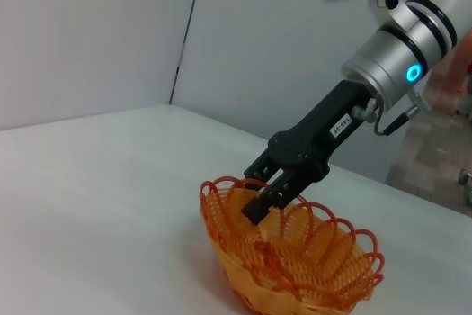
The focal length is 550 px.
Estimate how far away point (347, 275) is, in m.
0.40
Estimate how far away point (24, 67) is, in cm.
54.3
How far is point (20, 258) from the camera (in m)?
0.35
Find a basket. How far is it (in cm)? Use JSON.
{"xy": [312, 252], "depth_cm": 43.9}
